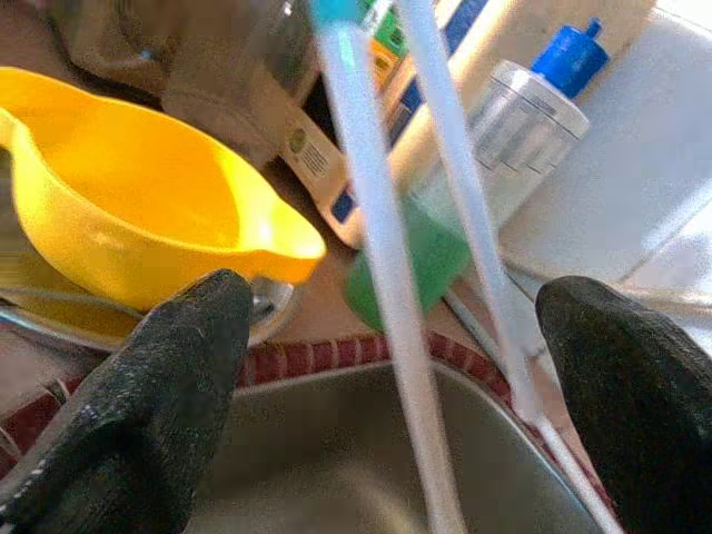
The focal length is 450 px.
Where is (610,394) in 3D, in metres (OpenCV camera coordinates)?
(0.042, 0.022, 0.075)

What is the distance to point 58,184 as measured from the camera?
0.468 ft

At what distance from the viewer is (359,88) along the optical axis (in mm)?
87

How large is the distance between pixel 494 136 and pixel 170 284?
0.17 metres

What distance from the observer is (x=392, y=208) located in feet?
0.29

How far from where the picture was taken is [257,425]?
237mm

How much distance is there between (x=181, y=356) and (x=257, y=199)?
0.557 feet

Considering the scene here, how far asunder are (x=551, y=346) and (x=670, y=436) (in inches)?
1.34

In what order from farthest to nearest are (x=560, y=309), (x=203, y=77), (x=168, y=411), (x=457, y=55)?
(x=203, y=77) → (x=457, y=55) → (x=560, y=309) → (x=168, y=411)

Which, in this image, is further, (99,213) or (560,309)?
(99,213)

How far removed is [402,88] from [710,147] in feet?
0.77

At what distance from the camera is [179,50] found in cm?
32.3

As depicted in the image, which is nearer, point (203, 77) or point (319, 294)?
point (319, 294)

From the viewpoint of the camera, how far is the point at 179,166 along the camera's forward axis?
0.23m

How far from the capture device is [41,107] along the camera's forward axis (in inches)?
7.12

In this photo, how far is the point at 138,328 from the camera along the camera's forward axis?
7.0cm

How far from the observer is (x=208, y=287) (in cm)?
8.7

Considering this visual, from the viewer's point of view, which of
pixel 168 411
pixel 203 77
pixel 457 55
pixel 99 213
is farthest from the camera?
pixel 203 77

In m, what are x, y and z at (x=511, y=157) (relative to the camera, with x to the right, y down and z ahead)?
(0.081, -0.055, 0.235)

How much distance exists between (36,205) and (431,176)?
0.19 m

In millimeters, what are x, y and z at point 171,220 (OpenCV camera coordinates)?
(-95, -21, 230)

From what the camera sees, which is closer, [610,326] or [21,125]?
[610,326]

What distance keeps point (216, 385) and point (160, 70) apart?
321 mm
